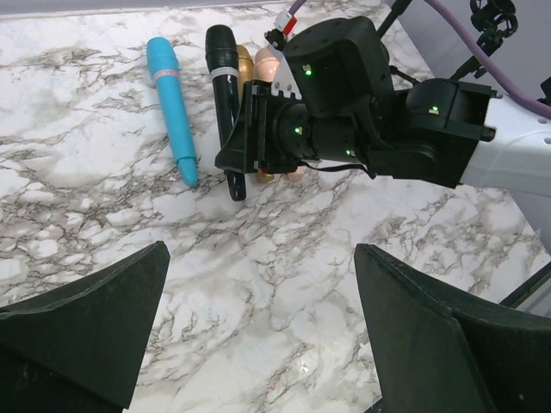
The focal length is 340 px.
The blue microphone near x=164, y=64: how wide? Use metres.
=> Approximately 0.033 m
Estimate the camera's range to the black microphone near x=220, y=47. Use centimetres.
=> Approximately 43.2 cm
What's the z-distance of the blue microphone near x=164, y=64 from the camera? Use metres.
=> Approximately 0.490 m
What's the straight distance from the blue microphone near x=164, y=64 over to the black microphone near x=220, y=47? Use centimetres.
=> Approximately 10.9 cm
